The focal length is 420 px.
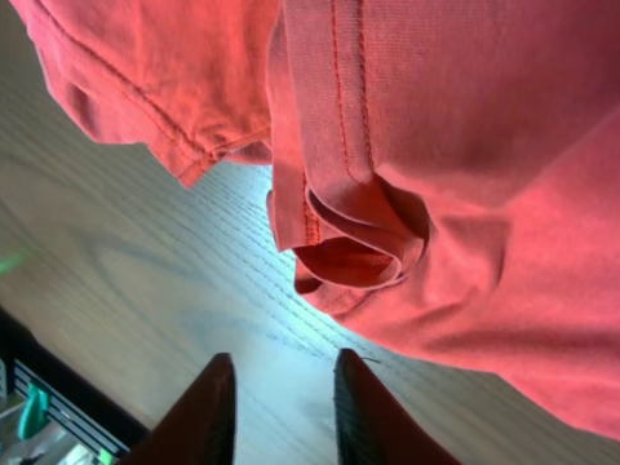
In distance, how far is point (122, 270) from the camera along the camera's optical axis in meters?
0.28

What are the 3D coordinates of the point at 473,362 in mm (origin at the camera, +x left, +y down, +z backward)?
(-67, 53, -176)

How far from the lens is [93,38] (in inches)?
6.78

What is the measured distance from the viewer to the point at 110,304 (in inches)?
11.96

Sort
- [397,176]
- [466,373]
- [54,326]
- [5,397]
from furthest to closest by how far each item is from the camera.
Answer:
1. [5,397]
2. [54,326]
3. [466,373]
4. [397,176]

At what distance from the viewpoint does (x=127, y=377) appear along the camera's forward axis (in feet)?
1.11

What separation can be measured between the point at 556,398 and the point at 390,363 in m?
0.08

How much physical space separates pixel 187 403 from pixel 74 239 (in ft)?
0.87

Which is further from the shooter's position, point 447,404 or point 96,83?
point 447,404

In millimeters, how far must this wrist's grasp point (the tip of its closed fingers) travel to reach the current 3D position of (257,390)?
201

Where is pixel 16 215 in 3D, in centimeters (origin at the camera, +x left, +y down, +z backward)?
(22.4, -1.3, -30.3)

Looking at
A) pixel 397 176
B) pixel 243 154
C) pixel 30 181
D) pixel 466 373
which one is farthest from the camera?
pixel 30 181

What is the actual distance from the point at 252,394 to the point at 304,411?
0.04 m

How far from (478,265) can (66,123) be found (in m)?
0.24

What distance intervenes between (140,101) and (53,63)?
5.4 cm

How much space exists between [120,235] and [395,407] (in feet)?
0.79

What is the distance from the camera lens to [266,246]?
0.23 meters

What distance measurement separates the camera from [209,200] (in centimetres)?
22.6

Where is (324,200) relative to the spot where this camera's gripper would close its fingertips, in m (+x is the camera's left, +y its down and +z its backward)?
(-0.011, -0.045, -0.047)

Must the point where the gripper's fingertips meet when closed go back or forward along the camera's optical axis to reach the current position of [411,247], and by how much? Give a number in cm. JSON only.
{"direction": "forward", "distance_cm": 6.0}

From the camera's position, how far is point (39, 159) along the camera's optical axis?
265mm

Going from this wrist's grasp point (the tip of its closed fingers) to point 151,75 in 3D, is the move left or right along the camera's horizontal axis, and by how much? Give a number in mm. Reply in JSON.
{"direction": "left", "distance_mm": 61}

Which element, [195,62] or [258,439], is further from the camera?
[258,439]

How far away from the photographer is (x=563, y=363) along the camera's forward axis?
158 millimetres

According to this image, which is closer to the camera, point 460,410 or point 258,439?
point 460,410

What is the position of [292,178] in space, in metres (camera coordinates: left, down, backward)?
(0.006, -0.019, -0.149)

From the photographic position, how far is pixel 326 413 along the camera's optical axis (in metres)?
0.26
